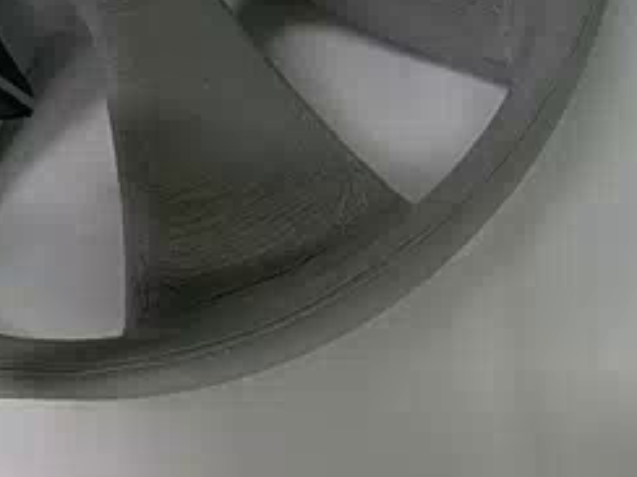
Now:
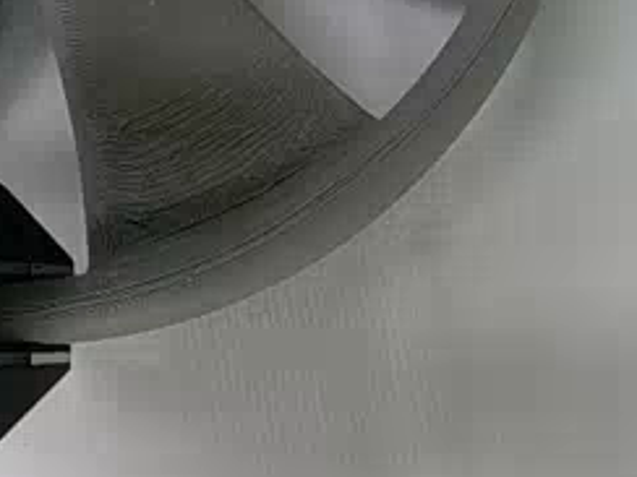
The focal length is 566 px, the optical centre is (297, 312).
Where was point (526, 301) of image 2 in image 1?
[632, 420]
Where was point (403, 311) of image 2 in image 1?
[493, 428]
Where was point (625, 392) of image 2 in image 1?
out of view
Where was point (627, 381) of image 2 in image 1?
out of view
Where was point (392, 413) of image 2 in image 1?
out of view
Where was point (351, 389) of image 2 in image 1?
out of view
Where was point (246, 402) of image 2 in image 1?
out of view
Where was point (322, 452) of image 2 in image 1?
out of view
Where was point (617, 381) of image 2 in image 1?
out of view
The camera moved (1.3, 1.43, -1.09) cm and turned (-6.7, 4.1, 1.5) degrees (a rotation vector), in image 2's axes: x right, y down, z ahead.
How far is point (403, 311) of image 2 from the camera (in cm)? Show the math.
Match in image 1: (493, 428)
Lens distortion: small
Without the rotation = (493, 428) rotated by (6.7, -4.1, -1.5) degrees = (448, 354)
Shift in x = 448 − 403 = 45 px
Pixels from centre = 448 − 297 = 151 px
Depth = (focal length × move right − pixels from centre × move ahead) / shift = (566 × 1.3 − 151 × (-1.09)) / 45 = (735.8 − (-164.59)) / 45 = 900.39 / 45 = 20.0 cm
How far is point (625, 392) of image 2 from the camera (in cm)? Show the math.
Match in image 1: out of view, so can't triangulate
Depth ≈ 19.4 cm
